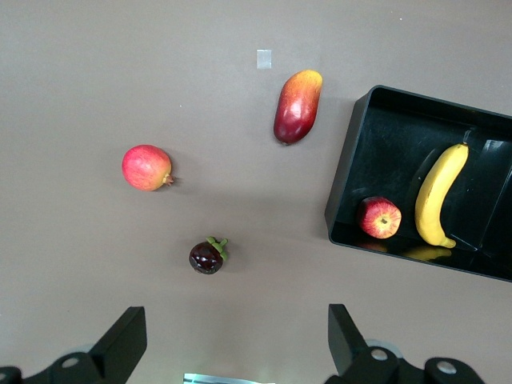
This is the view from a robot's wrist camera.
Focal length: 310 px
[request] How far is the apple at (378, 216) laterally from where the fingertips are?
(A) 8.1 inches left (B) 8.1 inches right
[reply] (B)
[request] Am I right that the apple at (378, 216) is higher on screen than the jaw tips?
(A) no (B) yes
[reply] (B)
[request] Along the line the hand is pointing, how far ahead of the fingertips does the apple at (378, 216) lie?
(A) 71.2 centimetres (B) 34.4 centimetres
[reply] (B)
